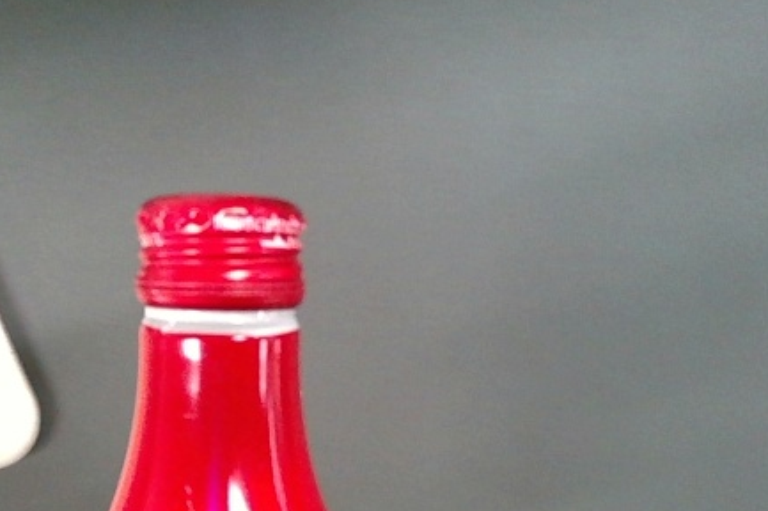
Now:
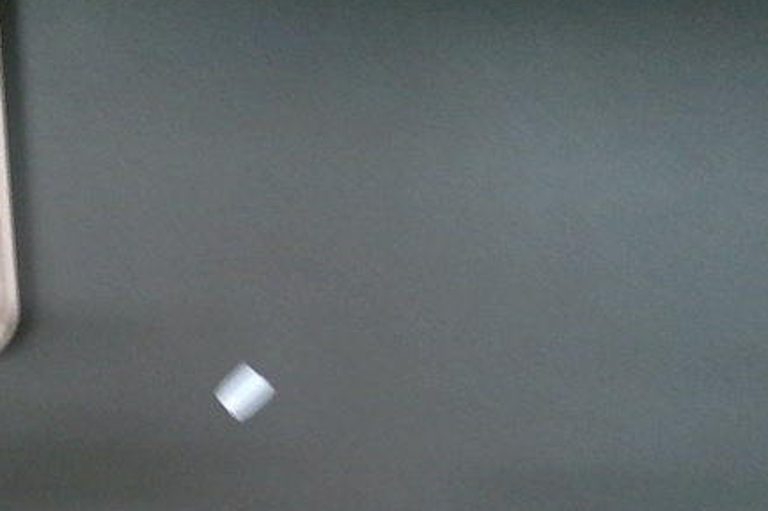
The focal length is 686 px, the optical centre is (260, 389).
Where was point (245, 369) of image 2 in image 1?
hidden
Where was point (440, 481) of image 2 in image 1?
[494, 428]
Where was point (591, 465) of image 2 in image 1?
[632, 365]
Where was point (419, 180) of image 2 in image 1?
[382, 153]
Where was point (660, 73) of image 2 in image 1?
out of view
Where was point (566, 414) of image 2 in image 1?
[593, 325]
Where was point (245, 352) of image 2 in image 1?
hidden
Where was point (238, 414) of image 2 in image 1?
hidden
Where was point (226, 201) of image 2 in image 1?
hidden
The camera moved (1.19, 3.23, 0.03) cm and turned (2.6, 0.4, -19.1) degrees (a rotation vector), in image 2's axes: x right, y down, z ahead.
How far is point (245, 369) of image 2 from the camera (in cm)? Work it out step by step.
In image 1: hidden, so can't triangulate
Depth ≈ 41.1 cm
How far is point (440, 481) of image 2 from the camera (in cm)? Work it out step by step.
In image 1: (494, 428)
Lens distortion: small
Without the rotation = (494, 428) rotated by (-2.6, -0.4, 19.1) degrees = (459, 533)
Disparity in y = 533 - 481 = 52 px
Pixels from centre = 533 - 389 = 144 px
Depth = (focal length · move down - pixels from centre · move ahead) / disparity = (686 · 3.23 - 144 · 0.03) / 52 = (2215.78 - 4.32) / 52 = 2211.46 / 52 = 42.5 cm
